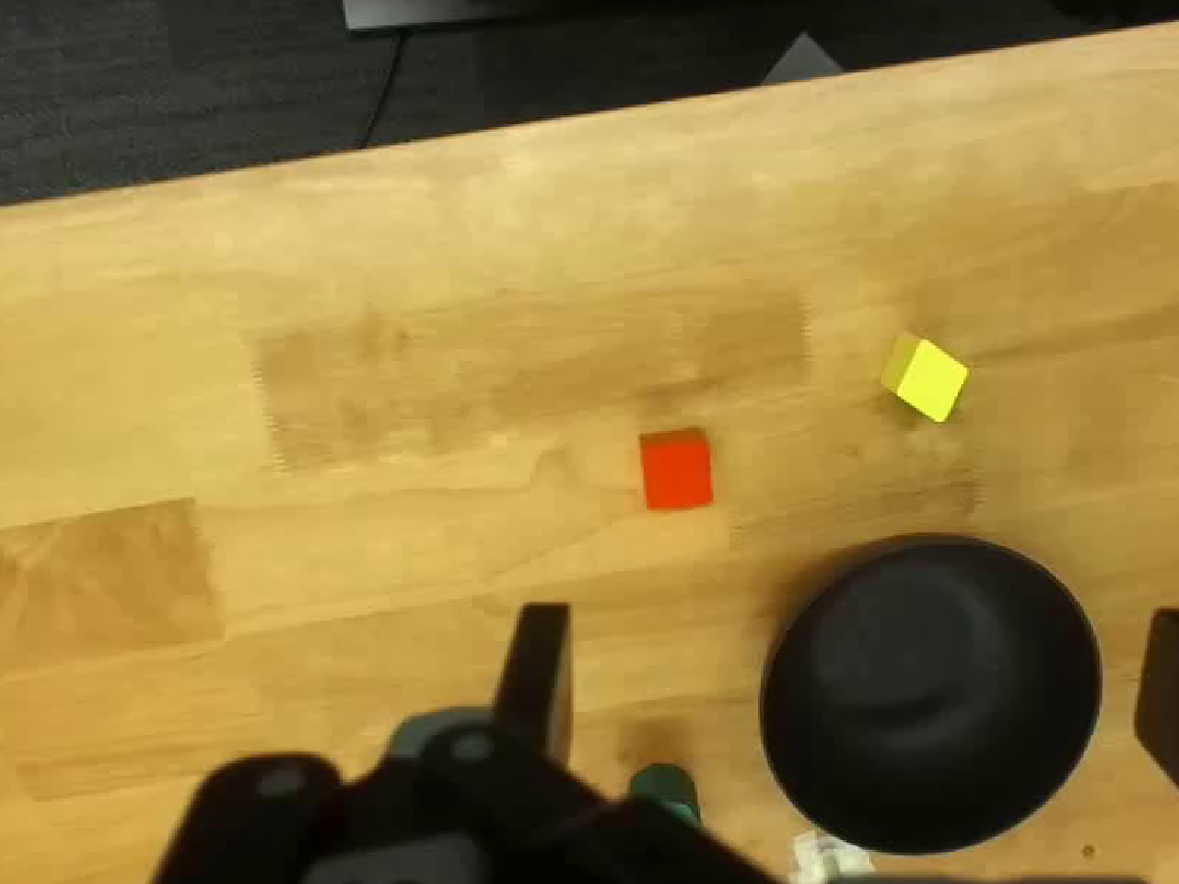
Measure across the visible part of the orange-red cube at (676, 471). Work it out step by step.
True size ≈ 3.8 cm
Opposite edges: (673, 431), (679, 508)
Size in the image = √((679 − 673)² + (508 − 431)²) = 77 px
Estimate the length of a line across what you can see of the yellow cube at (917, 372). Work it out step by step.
True size ≈ 4.0 cm
Opposite edges: (890, 354), (957, 398)
Size in the image = √((957 − 890)² + (398 − 354)²) = 80 px
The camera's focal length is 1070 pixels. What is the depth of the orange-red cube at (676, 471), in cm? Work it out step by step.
Depth = focal length × true size / size in the image = 1070 × 3.8 / 77 = 52.8 cm
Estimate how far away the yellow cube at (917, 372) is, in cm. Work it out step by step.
Depth = focal length × true size / size in the image = 1070 × 4.0 / 80 = 53.5 cm
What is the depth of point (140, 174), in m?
1.28
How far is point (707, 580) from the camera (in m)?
0.57
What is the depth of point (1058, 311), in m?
0.54
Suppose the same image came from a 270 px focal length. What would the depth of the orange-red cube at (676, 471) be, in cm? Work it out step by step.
Depth = focal length × true size / size in the image = 270 × 3.8 / 77 = 13.3 cm
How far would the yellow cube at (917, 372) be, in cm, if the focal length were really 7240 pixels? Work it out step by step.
Depth = focal length × true size / size in the image = 7240 × 4.0 / 80 = 362.0 cm
